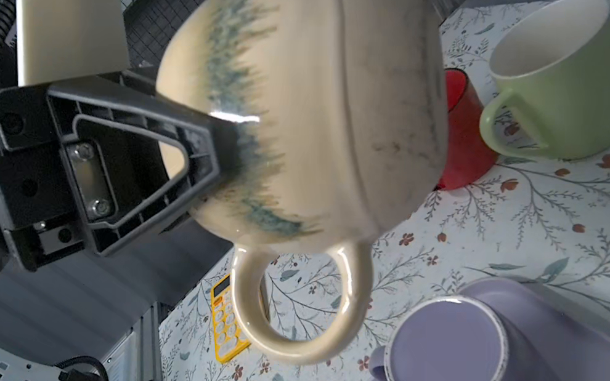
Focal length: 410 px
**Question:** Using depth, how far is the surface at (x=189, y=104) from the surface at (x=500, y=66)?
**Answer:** About 33.6 centimetres.

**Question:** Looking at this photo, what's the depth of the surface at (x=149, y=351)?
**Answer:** Estimated at 66.5 centimetres.

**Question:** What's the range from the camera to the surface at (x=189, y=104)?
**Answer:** The surface at (x=189, y=104) sits about 12.9 centimetres away.

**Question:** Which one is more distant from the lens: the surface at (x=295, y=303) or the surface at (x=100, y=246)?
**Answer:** The surface at (x=295, y=303) lies farther out.

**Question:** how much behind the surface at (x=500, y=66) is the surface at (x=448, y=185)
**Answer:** by 7.1 centimetres

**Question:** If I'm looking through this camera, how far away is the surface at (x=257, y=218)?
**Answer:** The surface at (x=257, y=218) sits about 13.2 centimetres away.

